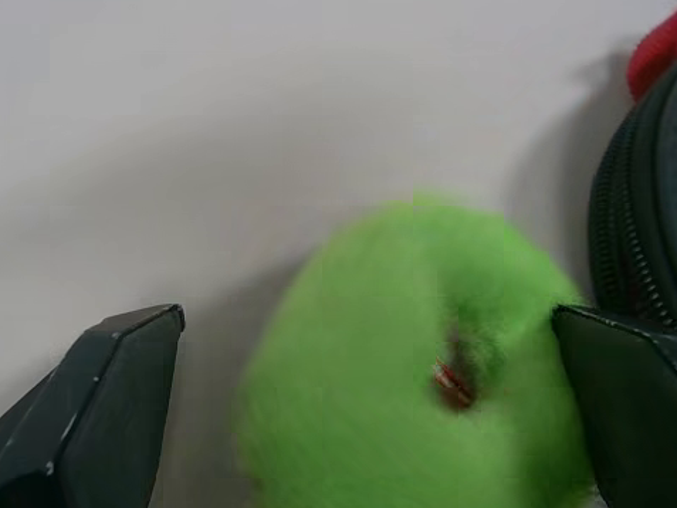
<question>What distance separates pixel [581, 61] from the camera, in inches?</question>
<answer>6.1 inches</answer>
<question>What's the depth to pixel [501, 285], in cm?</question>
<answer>10.1 centimeters</answer>
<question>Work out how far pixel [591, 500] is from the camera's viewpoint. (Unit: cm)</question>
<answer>8.8 centimeters</answer>
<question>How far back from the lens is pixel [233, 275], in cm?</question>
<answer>11.3 centimeters</answer>
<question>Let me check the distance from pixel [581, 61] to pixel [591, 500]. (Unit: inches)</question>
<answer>4.6 inches</answer>
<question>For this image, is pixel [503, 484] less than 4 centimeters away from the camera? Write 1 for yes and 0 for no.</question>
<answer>0</answer>
